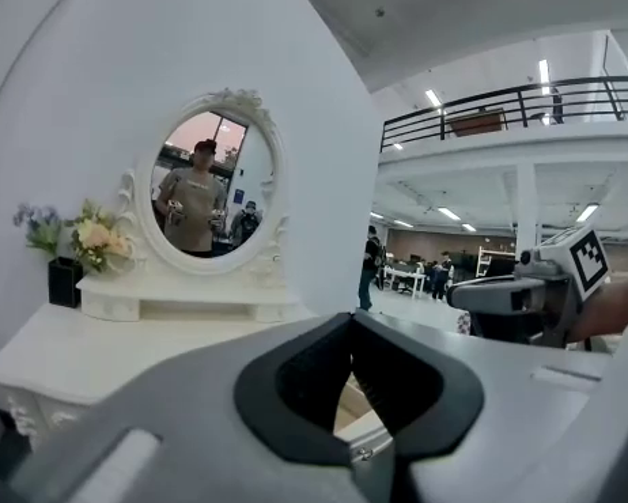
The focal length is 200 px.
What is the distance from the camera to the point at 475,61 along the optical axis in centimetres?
229.3

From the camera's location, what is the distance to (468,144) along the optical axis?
217.2 cm

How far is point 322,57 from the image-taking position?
0.866 m

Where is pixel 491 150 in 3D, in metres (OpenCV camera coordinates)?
(2.425, -1.332, 1.942)

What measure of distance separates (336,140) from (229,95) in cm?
61.2

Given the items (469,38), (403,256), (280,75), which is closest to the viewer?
(280,75)

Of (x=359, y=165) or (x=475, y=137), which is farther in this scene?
(x=475, y=137)

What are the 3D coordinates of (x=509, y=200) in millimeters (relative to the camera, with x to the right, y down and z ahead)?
(3939, -894, 2943)

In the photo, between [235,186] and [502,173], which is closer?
[235,186]

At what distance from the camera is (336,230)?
1150 mm

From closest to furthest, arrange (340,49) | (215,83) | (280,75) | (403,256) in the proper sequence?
(215,83), (280,75), (340,49), (403,256)

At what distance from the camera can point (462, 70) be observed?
2.644 meters

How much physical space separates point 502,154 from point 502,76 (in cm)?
274.8

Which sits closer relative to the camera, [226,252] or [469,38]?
[226,252]

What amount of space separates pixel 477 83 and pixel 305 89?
16.193ft

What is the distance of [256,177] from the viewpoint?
0.844m

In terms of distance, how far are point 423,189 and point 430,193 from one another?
0.233 meters

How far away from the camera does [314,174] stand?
98.6 cm

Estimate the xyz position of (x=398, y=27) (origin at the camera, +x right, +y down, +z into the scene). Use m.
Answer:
(1.544, -4.516, 2.415)

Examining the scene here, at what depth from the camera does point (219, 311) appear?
30.73 inches

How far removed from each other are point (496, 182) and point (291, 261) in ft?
12.119

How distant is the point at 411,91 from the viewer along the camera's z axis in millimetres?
3904

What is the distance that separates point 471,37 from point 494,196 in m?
3.209
